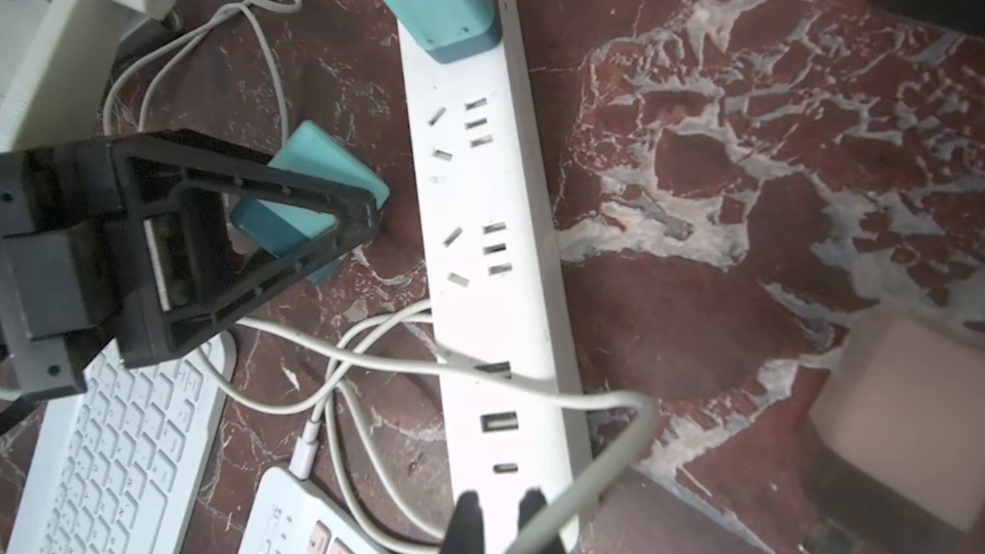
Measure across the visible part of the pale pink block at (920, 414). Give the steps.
Actual size ≈ 4.4 cm
Endpoints: (855, 538), (960, 339)
Size in the image = √((960 - 855)² + (538 - 339)²) = 225 px
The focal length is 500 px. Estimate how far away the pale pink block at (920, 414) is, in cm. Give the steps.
Distance from the camera = focal length × actual size / size in the image = 500 × 4.4 / 225 = 9.8 cm
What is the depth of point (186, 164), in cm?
15.6
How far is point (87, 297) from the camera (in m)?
0.14
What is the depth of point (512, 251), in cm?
16.2
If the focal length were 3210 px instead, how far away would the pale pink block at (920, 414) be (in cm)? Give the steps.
Distance from the camera = focal length × actual size / size in the image = 3210 × 4.4 / 225 = 62.8 cm
